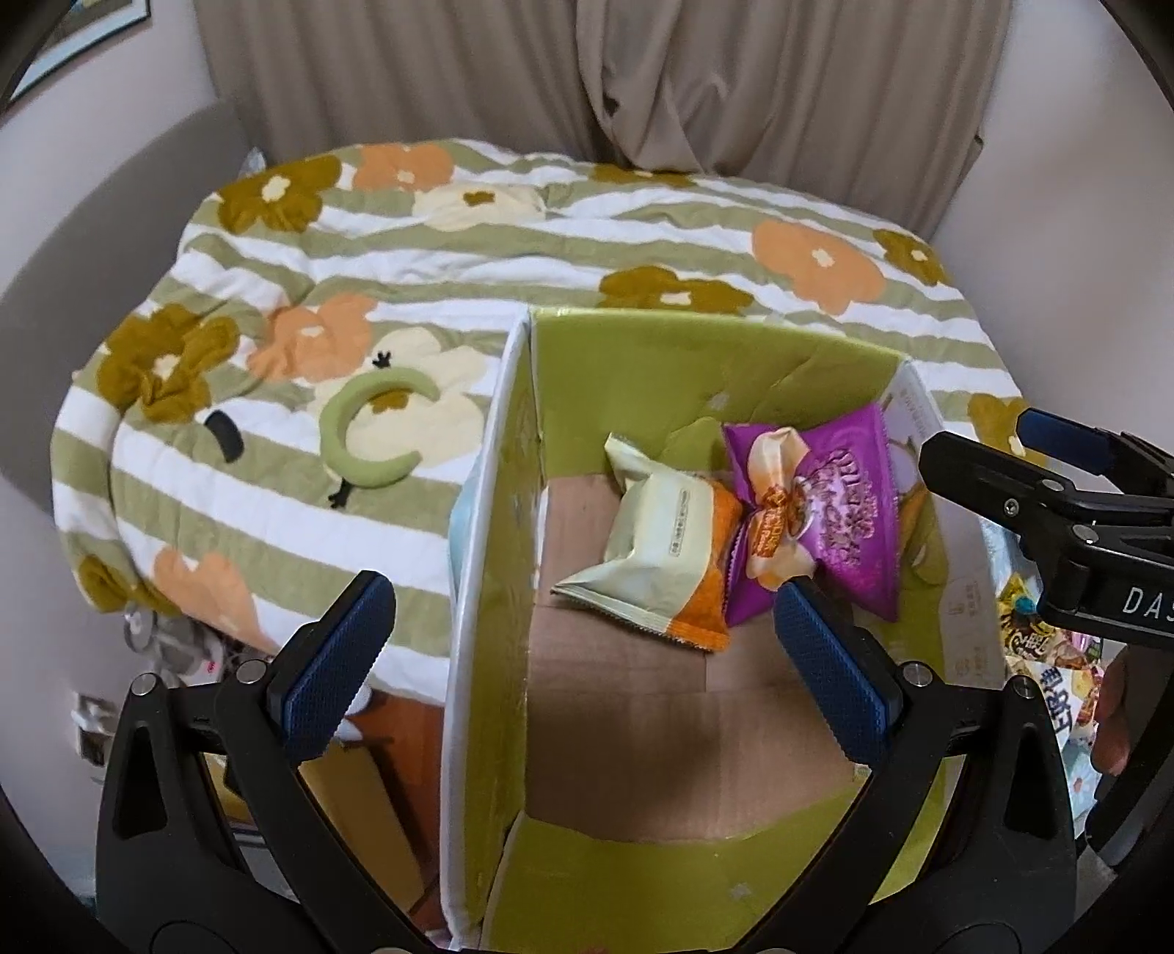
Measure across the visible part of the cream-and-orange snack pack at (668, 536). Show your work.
Physical size ≈ 8.8 cm
Edge pixels: (635, 627), (691, 475)
Size in pixels = √((691 - 635)² + (627 - 475)²) = 162 px
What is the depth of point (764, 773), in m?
0.199
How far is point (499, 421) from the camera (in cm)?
18.9
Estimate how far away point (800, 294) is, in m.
0.694
